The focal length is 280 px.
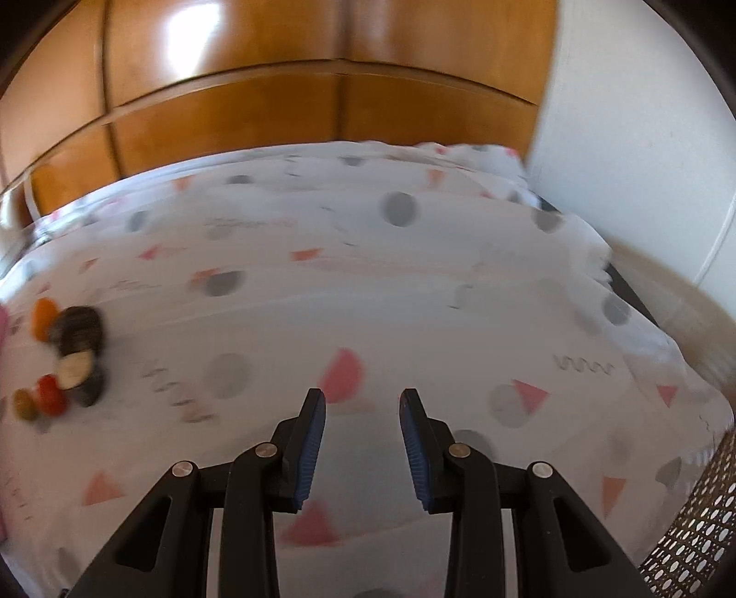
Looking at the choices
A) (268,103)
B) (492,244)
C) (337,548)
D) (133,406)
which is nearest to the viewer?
(337,548)

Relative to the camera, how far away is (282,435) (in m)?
0.084

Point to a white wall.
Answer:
(644, 138)

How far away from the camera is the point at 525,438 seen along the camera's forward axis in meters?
0.131

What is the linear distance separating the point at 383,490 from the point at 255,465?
7.1 cm

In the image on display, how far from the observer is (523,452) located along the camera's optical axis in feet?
0.411

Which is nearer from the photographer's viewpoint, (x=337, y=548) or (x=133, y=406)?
(x=337, y=548)

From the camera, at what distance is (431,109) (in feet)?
1.170

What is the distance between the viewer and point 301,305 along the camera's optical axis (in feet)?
0.606

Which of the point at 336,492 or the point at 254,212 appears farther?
the point at 254,212

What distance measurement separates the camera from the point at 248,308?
180 mm

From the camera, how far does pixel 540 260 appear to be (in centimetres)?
21.5

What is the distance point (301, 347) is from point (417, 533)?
0.119 meters

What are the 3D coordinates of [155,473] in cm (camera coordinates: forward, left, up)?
(10.0, 10.5, -7.8)

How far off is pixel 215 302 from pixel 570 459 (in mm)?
254

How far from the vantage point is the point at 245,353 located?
15.8cm

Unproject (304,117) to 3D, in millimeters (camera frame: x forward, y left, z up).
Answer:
(340, 86, 307)

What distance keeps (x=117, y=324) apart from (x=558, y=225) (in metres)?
0.380
